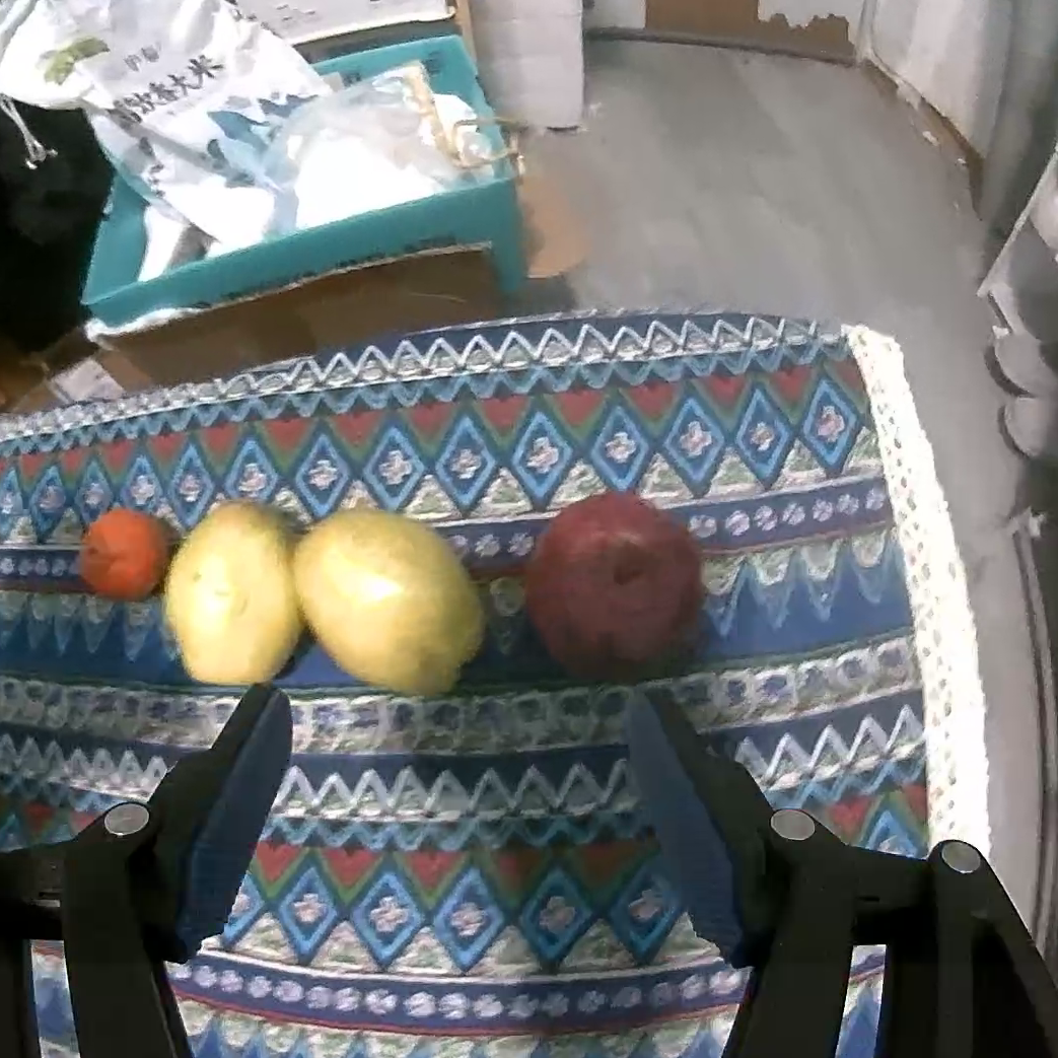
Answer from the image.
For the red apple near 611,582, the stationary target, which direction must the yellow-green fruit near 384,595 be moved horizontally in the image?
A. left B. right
B.
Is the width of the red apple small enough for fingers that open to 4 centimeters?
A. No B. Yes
A.
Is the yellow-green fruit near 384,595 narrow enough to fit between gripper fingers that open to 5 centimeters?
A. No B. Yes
A.
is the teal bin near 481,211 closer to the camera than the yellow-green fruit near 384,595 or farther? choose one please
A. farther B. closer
A.
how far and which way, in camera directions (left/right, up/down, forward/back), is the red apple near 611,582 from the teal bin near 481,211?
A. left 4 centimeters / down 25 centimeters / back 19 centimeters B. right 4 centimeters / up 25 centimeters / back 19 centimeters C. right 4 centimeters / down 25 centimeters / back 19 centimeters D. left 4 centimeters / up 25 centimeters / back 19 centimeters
C.
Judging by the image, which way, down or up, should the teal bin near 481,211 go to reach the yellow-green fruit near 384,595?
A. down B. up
A.
